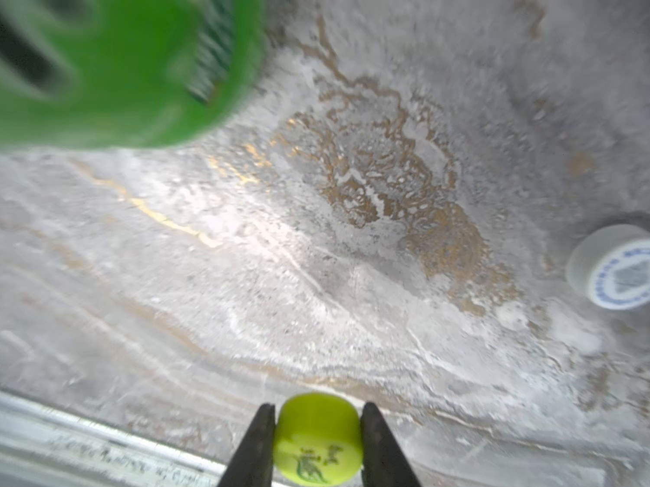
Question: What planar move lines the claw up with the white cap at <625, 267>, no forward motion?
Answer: 11.4 centimeters to the right; 3.5 centimeters up

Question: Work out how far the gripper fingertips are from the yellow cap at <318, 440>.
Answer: 1.4 centimeters

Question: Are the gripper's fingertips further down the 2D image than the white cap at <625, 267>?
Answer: yes

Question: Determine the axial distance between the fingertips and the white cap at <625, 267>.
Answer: 3.4 centimeters

